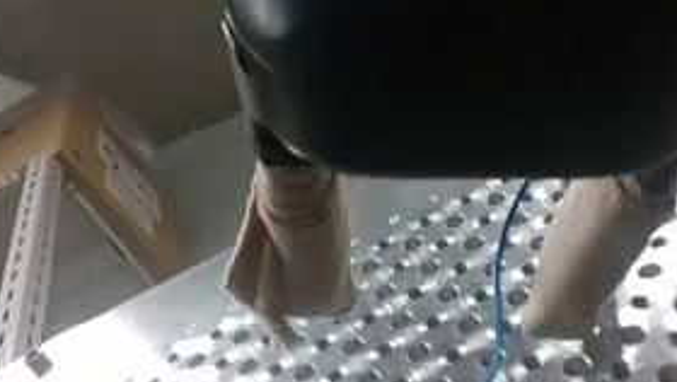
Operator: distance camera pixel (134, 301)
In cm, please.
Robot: 36.2 cm.
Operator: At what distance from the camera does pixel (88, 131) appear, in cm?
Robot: 174.7 cm.
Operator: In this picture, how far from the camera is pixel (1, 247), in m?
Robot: 1.514 m.
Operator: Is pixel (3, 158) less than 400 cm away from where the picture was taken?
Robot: Yes.
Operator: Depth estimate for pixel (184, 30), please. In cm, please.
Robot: 240.7 cm.
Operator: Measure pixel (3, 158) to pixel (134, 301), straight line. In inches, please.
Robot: 55.2 in.
